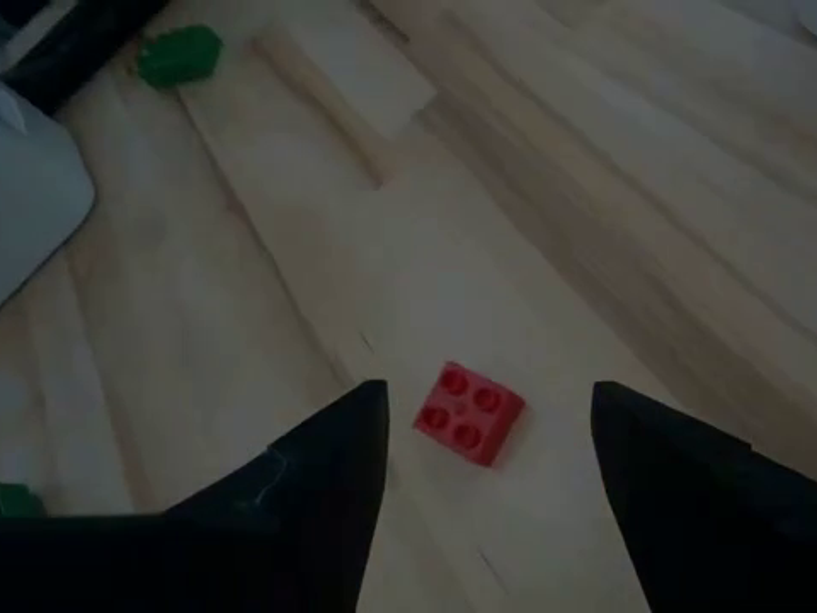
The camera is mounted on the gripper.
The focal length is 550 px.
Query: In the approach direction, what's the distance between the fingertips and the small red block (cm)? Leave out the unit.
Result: 9.4
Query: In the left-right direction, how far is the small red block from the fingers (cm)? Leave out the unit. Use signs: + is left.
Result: +0.1
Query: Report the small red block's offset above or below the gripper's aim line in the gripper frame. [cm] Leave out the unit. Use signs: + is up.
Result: -5.9
